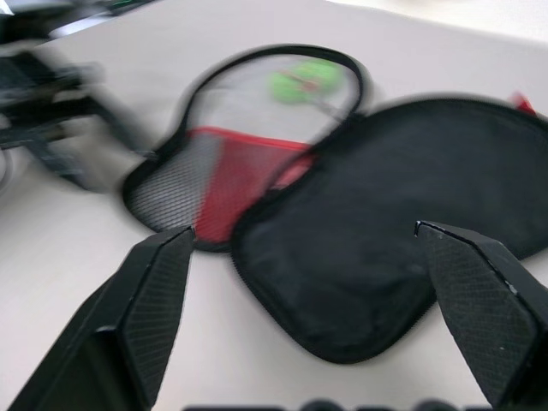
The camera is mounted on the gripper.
which nearer the spot at <344, 363> vs the spot at <145, 259> ... the spot at <145, 259>
farther item, the spot at <466, 271> vs the spot at <213, 245> ... the spot at <213, 245>
the spot at <241, 241> camera distance ... 24.1cm
the spot at <151, 176> distance to camera ... 29.5cm
camera-to-spot at <461, 235> distance ... 8.5cm
